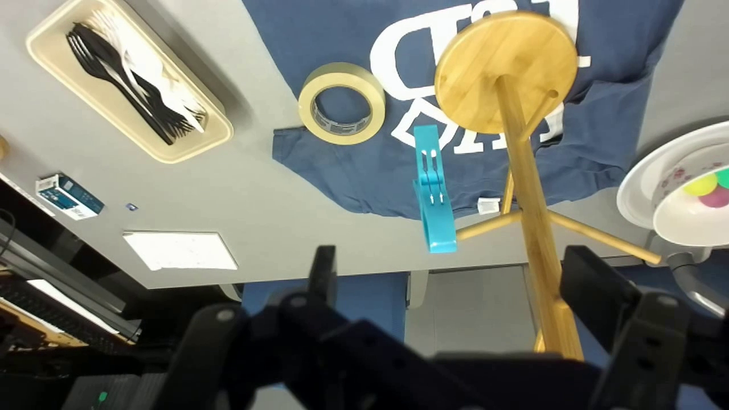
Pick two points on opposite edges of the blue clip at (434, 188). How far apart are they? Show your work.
Actual span ≈ 2.7 cm
Edges: (416, 192), (445, 187)
Span in the image = √((445 - 416)² + (192 - 187)²) = 29 px
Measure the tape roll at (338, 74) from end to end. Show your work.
Actual span ≈ 11.2 cm
Edges: (298, 103), (384, 103)
Span in the image = 384 - 298 = 86 px
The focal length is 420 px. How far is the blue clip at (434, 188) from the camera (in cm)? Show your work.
Depth = focal length × actual span / span in the image = 420 × 2.7 / 29 = 39.1 cm
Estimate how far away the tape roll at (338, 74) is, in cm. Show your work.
Depth = focal length × actual span / span in the image = 420 × 11.2 / 86 = 54.7 cm
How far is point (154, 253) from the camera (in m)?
0.932
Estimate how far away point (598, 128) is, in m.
0.534
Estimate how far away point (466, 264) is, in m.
0.861
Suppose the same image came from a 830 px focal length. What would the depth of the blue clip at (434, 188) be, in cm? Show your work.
Depth = focal length × actual span / span in the image = 830 × 2.7 / 29 = 77.3 cm
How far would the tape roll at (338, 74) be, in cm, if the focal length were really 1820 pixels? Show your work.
Depth = focal length × actual span / span in the image = 1820 × 11.2 / 86 = 237.0 cm
